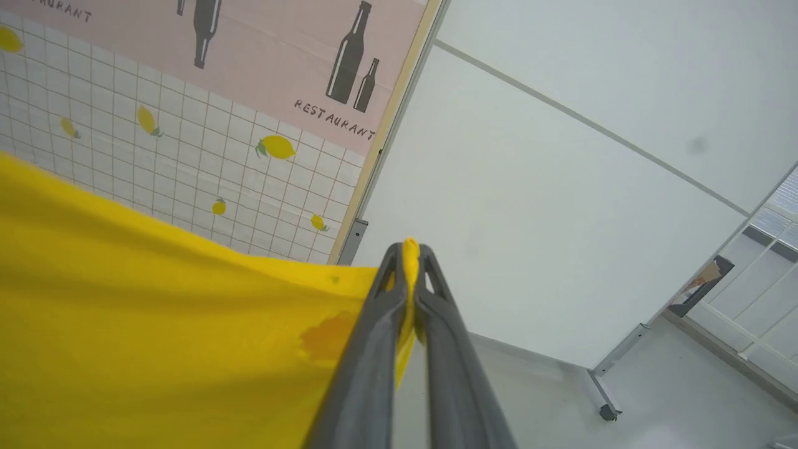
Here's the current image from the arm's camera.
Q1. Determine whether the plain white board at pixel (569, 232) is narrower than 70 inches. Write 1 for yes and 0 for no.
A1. 1

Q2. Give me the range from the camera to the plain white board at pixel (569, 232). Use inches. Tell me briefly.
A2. Around 38.8 inches.

